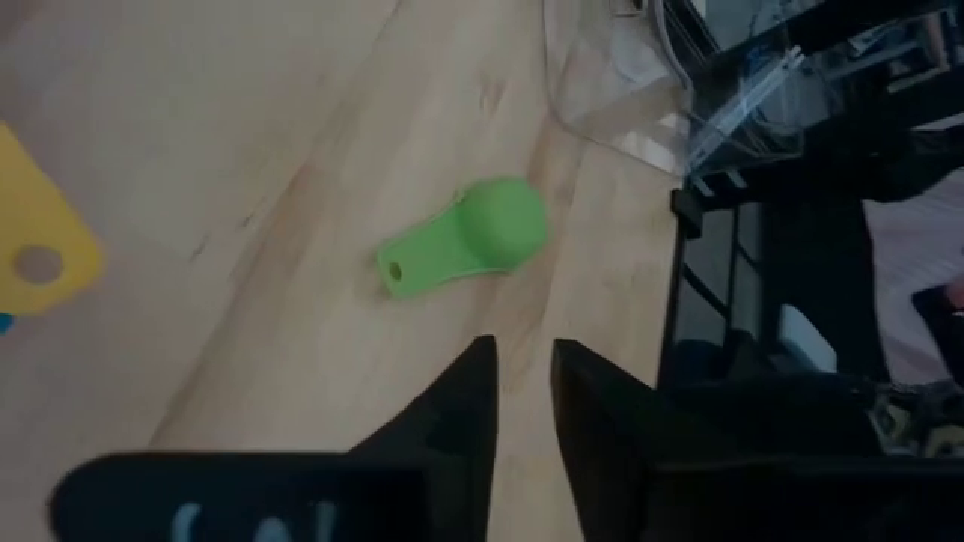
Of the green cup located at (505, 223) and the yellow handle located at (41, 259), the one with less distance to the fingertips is the yellow handle.
